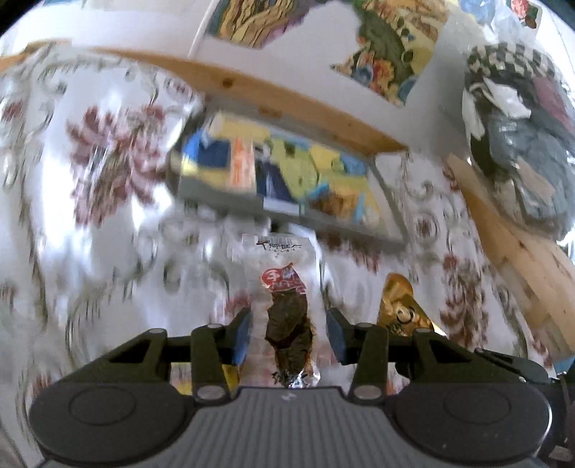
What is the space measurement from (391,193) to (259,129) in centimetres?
28.5

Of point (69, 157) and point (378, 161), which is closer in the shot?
point (69, 157)

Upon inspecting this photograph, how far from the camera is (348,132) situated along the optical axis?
55.8 cm

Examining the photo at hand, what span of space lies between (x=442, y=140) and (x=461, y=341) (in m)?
0.65

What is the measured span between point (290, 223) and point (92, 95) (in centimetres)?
32.3

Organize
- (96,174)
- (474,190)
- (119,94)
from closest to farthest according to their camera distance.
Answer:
(96,174) → (119,94) → (474,190)

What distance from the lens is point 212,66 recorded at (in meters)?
0.40

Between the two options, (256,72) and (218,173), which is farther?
(256,72)

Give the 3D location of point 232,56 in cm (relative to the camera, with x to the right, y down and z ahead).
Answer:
(-12.1, -40.7, 44.4)

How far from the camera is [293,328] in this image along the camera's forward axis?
0.454 feet

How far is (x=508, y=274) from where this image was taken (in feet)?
1.56

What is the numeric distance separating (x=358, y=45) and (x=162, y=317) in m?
0.66

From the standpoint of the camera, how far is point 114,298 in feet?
0.70

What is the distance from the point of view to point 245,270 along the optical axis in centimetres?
26.6

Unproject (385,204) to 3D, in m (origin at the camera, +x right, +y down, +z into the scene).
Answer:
(0.179, -0.085, 0.471)

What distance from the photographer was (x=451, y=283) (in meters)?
0.39

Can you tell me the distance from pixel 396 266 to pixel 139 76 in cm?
48.2

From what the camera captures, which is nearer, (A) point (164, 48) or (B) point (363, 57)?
(A) point (164, 48)

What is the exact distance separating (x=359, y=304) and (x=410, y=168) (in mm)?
351

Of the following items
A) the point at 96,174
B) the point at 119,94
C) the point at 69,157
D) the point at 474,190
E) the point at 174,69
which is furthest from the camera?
the point at 474,190

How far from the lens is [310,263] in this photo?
0.994 ft

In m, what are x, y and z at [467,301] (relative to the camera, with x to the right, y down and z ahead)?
(0.289, 0.084, 0.359)

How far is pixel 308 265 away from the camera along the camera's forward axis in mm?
299
